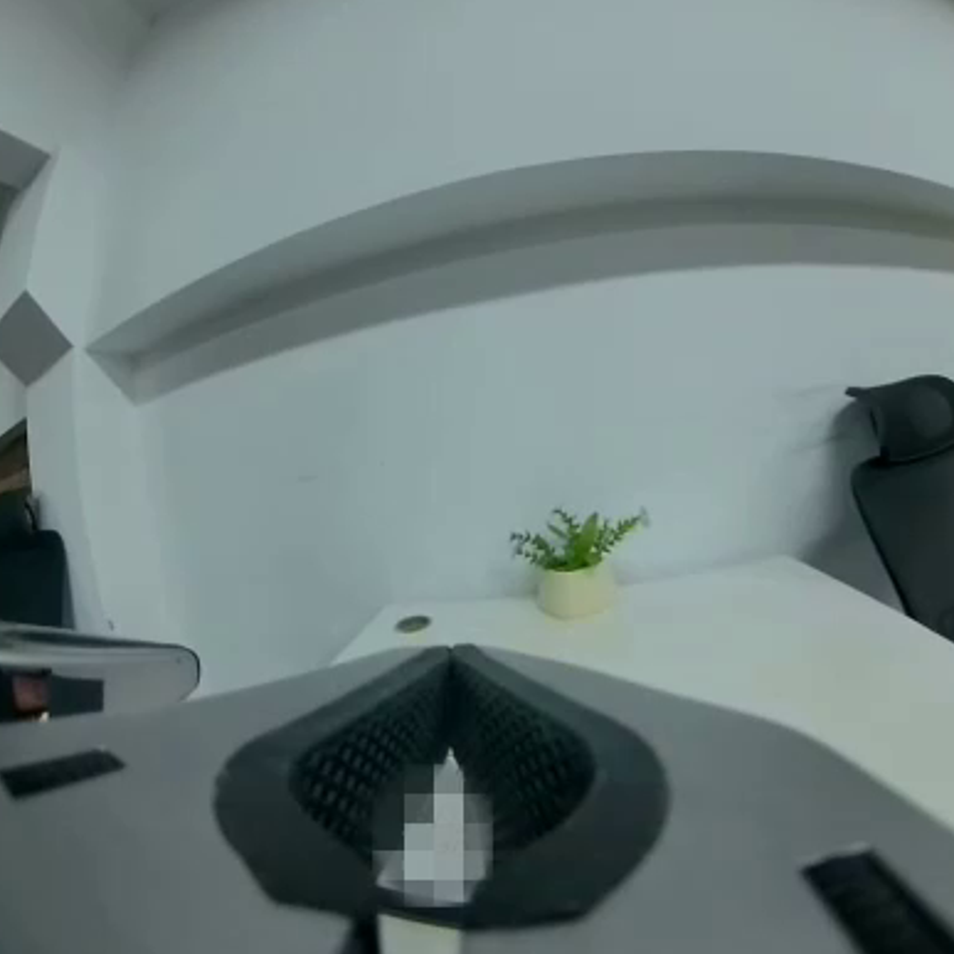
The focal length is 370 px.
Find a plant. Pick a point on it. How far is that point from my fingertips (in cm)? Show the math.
Where the fingertips would meet: pixel (421, 635), depth ~ 10.7 cm
Plant: pixel (570, 546), depth ~ 59.0 cm
Forward = object depth - fingertip depth = 59.0 - 10.7 = 48.3 cm
Right of the fingertips ~ 21.6 cm
Down from the fingertips ~ 8.8 cm
Total distance = sqrt(forward**2 + right**2 + down**2) = sqrt(48.3**2 + 21.6**2 + 8.8**2) = 53.6 cm
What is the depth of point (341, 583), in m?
0.78
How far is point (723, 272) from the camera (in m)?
0.59
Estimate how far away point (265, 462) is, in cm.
81.1
